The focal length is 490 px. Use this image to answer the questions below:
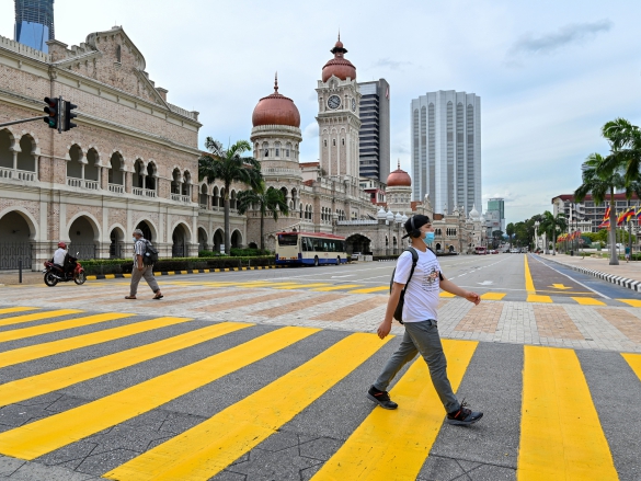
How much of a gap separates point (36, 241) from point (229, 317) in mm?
22653

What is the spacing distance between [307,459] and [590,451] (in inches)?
83.8

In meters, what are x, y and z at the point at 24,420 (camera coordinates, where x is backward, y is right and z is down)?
(-4.31, -2.55, 1.55)

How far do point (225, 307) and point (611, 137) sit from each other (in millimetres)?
27490

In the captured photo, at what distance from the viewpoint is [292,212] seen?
5550 centimetres

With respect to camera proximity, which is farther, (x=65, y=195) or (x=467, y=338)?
(x=65, y=195)

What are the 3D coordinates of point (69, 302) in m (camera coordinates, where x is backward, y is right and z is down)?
(-12.03, -6.06, 1.51)

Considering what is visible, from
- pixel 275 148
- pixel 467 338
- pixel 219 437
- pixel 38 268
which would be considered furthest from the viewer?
pixel 275 148

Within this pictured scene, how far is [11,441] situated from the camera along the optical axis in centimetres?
388

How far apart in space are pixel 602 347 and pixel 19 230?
105ft

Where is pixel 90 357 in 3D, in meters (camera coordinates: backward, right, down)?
(-6.45, -2.98, 1.52)

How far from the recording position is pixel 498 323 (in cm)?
907

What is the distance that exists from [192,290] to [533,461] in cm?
1305

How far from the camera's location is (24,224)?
30.2 metres

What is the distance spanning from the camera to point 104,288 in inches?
647

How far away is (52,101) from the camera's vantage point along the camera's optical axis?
47.6 ft

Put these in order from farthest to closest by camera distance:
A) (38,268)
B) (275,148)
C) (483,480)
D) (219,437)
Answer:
(275,148) → (38,268) → (219,437) → (483,480)

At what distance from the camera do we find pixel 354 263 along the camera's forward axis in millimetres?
49854

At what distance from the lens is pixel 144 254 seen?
40.4 feet

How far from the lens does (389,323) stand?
14.4 feet

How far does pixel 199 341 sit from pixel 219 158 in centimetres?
3581

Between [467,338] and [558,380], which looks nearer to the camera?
[558,380]
